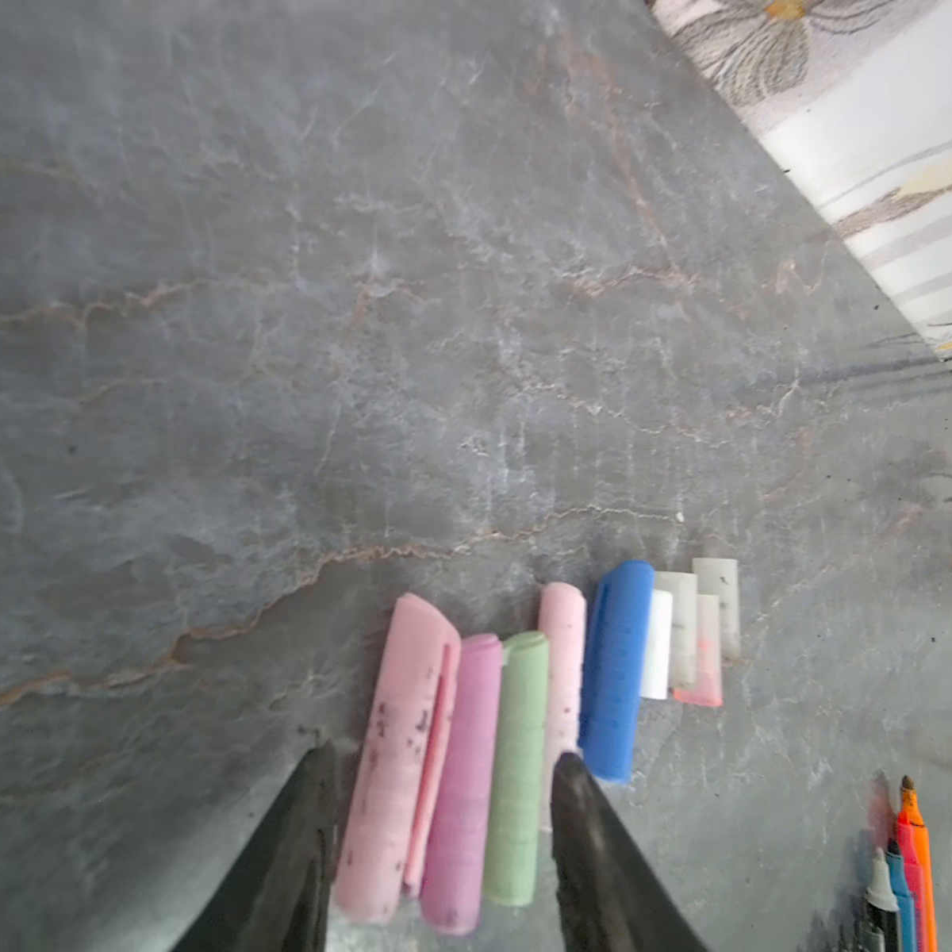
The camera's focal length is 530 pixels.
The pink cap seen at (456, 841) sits 3.9cm from the gripper's fingertips.
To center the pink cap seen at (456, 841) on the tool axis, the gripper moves 0.3cm right and 3.7cm down.
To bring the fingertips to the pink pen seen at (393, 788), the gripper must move 1.0cm left, 1.6cm down and 0.9cm forward.
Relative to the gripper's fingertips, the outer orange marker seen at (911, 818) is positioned 29.5cm right, 24.4cm down and 14.1cm forward.
